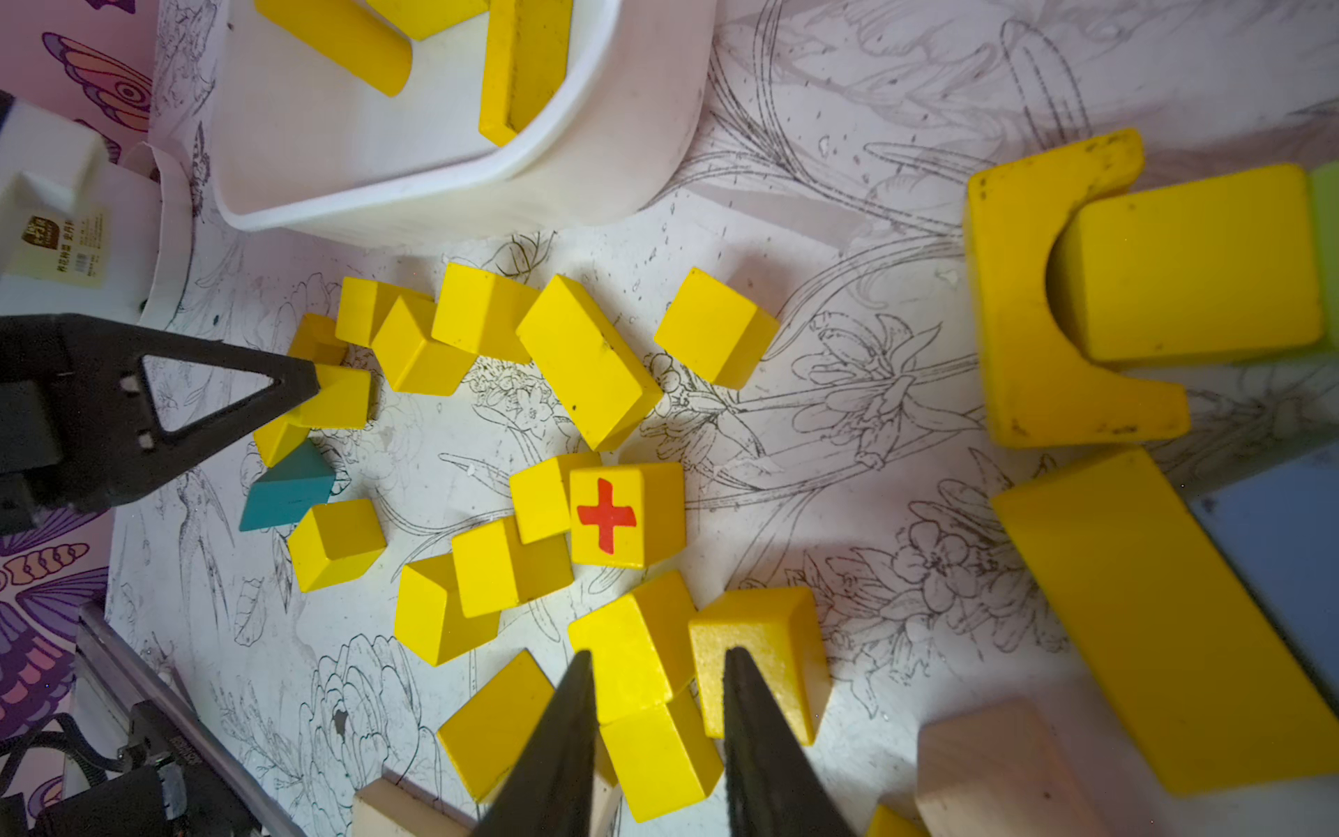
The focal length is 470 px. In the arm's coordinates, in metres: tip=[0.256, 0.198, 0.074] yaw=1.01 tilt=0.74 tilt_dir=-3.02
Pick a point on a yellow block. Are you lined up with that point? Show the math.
Yellow block: at (1206, 687)
Going straight down, the gripper lands at: (731, 621)
Error right in the image ≈ 0.095 m
Error up in the image ≈ -0.001 m
Image right, in the arm's axes = (cos(yaw), sin(yaw)) = (cos(1.01), sin(1.01)) = (0.532, 0.847)
Image up, in the arm's axes = (-sin(yaw), cos(yaw)) = (-0.847, 0.532)
Move = error right × image right + error up × image up = 0.095 × (0.532, 0.847) + (-0.001) × (-0.847, 0.532) = (0.051, 0.080) m
Goal = tip + move = (0.256, 0.198) + (0.051, 0.080) = (0.307, 0.278) m
Length of the move = √(0.051² + 0.080²) = 0.095 m
Lined up (within 0.02 m)? 0.095 ≥ 0.02, so no
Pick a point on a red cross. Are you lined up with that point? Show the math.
Red cross: at (607, 515)
Going straight down, the gripper lands at: (731, 621)
Error right in the image ≈ -0.040 m
Error up in the image ≈ 0.024 m
Image right, in the arm's axes = (cos(yaw), sin(yaw)) = (cos(1.01), sin(1.01)) = (0.532, 0.847)
Image up, in the arm's axes = (-sin(yaw), cos(yaw)) = (-0.847, 0.532)
Move = error right × image right + error up × image up = -0.040 × (0.532, 0.847) + 0.024 × (-0.847, 0.532) = (-0.042, -0.021) m
Goal = tip + move = (0.256, 0.198) + (-0.042, -0.021) = (0.214, 0.177) m
Length of the move = √((-0.042)² + (-0.021)²) = 0.047 m
Lined up (within 0.02 m)? 0.047 ≥ 0.02, so no
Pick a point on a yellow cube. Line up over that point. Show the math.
Yellow cube: at (607, 390)
Going straight down, the gripper lands at: (731, 621)
Error right in the image ≈ -0.050 m
Error up in the image ≈ 0.063 m
Image right, in the arm's axes = (cos(yaw), sin(yaw)) = (cos(1.01), sin(1.01)) = (0.532, 0.847)
Image up, in the arm's axes = (-sin(yaw), cos(yaw)) = (-0.847, 0.532)
Move = error right × image right + error up × image up = -0.050 × (0.532, 0.847) + 0.063 × (-0.847, 0.532) = (-0.080, -0.009) m
Goal = tip + move = (0.256, 0.198) + (-0.080, -0.009) = (0.176, 0.189) m
Length of the move = √((-0.080)² + (-0.009)²) = 0.081 m
Already lined up (within 0.02 m)? 0.081 ≥ 0.02, so no
